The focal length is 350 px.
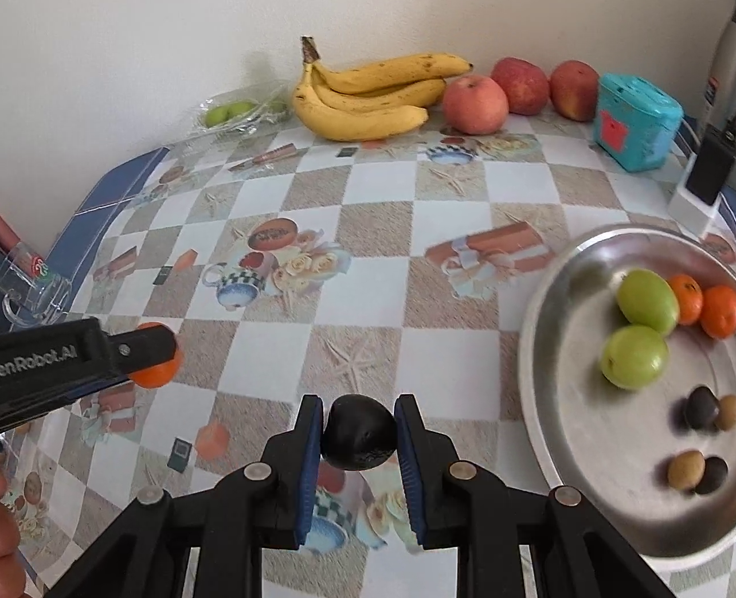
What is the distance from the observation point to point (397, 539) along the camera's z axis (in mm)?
163

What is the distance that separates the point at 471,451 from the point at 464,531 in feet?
0.428

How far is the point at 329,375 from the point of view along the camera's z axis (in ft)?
0.756

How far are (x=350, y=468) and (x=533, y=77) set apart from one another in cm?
42.6

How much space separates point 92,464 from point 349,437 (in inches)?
11.47

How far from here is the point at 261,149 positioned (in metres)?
0.429

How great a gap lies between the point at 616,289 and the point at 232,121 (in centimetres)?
46.1

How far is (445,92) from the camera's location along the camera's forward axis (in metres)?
0.328

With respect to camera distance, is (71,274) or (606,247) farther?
(71,274)

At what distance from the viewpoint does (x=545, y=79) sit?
318 millimetres

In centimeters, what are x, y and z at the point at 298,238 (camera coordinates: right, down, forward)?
(-6.2, -5.4, 31.0)

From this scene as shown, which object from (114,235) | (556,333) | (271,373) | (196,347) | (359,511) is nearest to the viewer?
(359,511)

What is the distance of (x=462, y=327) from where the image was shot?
0.229 meters

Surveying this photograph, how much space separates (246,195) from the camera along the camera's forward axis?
36.7 centimetres

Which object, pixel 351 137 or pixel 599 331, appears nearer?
pixel 599 331

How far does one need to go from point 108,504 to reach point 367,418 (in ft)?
0.896

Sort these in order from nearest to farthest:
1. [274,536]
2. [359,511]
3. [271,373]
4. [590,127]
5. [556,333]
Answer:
1. [274,536]
2. [359,511]
3. [556,333]
4. [271,373]
5. [590,127]

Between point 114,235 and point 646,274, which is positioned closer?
point 646,274

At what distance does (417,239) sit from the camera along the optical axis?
27.7 centimetres

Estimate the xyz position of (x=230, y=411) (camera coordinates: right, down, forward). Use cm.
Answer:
(-9.9, 8.0, 22.9)

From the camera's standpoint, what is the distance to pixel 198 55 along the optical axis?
42.0 cm

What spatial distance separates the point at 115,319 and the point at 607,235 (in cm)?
46.7

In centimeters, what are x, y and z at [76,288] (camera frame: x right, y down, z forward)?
(-41.8, -2.2, 37.9)
